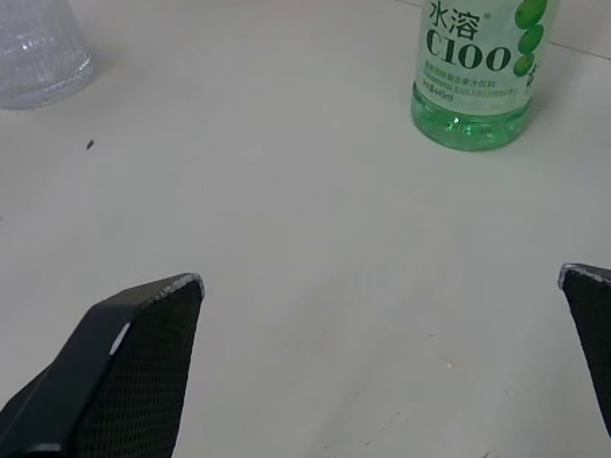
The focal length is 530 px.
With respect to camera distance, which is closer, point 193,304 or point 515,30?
point 193,304

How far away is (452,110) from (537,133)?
5.6 cm

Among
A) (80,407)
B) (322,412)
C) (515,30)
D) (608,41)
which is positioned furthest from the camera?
(608,41)

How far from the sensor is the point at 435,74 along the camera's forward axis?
0.820ft

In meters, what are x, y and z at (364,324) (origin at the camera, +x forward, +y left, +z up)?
(0.206, -0.023, -0.038)

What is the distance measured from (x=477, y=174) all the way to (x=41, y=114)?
251 mm

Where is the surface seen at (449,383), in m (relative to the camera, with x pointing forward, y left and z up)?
(0.187, -0.052, -0.056)

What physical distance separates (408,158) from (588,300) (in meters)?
0.18

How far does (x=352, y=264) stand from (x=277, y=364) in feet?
0.18

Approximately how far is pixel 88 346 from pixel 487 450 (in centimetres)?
14.6

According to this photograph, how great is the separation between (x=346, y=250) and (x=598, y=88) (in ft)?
0.62

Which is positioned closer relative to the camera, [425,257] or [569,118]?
[425,257]

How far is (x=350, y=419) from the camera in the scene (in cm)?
18.1

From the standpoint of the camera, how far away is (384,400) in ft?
0.61

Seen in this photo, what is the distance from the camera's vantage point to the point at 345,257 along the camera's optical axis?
0.23 m

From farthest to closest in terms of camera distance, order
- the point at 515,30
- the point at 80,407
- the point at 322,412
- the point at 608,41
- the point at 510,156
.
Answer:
the point at 608,41, the point at 510,156, the point at 515,30, the point at 322,412, the point at 80,407

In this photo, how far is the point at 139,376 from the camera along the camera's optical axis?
0.238 ft

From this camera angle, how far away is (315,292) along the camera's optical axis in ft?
0.72

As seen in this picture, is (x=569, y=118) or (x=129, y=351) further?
(x=569, y=118)

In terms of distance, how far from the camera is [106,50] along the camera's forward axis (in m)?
0.36

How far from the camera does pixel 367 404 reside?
0.18 meters

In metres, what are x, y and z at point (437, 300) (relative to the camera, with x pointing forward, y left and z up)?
(0.211, -0.053, -0.029)

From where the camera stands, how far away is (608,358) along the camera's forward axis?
0.278 feet
